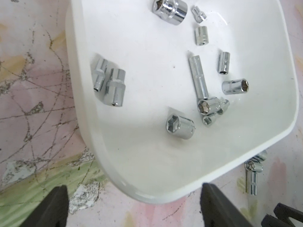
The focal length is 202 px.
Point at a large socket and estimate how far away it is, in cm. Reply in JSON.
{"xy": [169, 9], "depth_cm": 20.5}
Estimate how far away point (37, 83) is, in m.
0.153
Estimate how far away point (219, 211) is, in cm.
7.7
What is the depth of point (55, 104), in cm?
15.7
